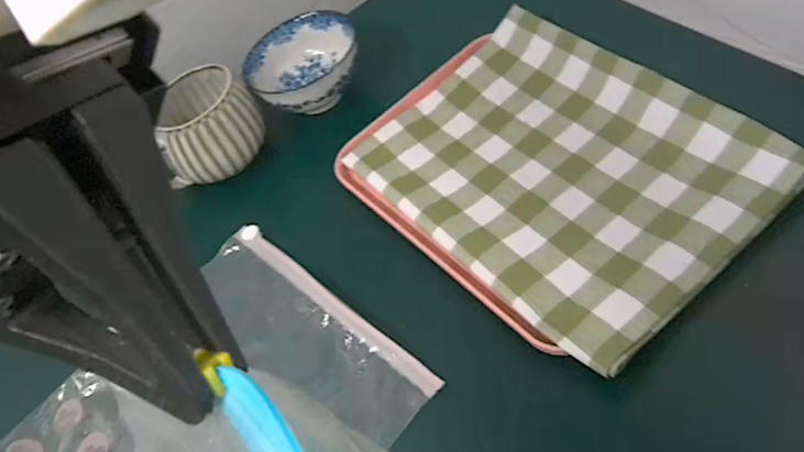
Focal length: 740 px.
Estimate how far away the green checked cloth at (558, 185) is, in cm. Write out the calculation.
Actual size ≈ 23.7 cm
Endpoints: (470, 290), (655, 73)
Apparent size = √((655 - 470)² + (290 - 73)²) = 285 px
Distance = focal length · actual size / apparent size = 740 · 23.7 / 285 = 61.5 cm
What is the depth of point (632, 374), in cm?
48.3
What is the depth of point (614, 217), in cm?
55.6
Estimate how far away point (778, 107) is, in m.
0.591
